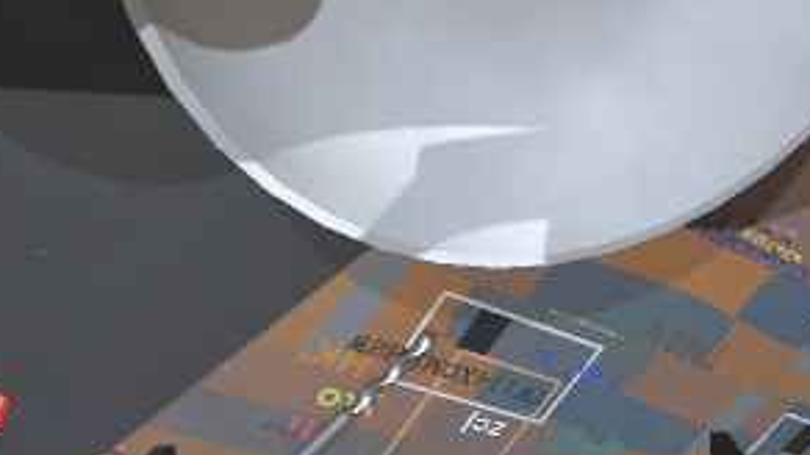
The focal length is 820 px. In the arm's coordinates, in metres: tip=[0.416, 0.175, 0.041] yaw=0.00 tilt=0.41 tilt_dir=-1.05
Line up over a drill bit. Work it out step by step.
Drill bit: pixel (359, 403)
Where the gripper would land: (386, 173)
Offset right in the picture ≈ -0.015 m
Offset up in the picture ≈ -0.096 m
Picture right, in the arm's axes = (cos(yaw), sin(yaw)) = (cos(0.00), sin(0.00)) = (1.000, 0.000)
Picture up, in the arm's axes = (-sin(yaw), cos(yaw)) = (0.000, 1.000)
Move = offset right × picture right + offset up × picture up = -0.015 × (1.000, 0.000) + (-0.096) × (0.000, 1.000) = (-0.015, -0.096) m
Target = tip + move = (0.416, 0.175) + (-0.015, -0.096) = (0.401, 0.079) m
Length of the move = √((-0.015)² + (-0.096)²) = 0.097 m
Lined up before the move (within 0.02 m)? 0.097 ≥ 0.02, so no
